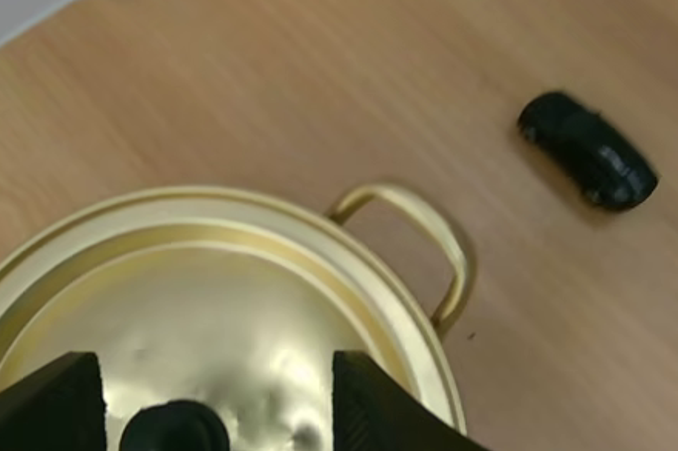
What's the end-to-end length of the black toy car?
approximately 0.067 metres

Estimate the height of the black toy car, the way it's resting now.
approximately 0.021 metres

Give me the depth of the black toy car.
approximately 0.267 metres

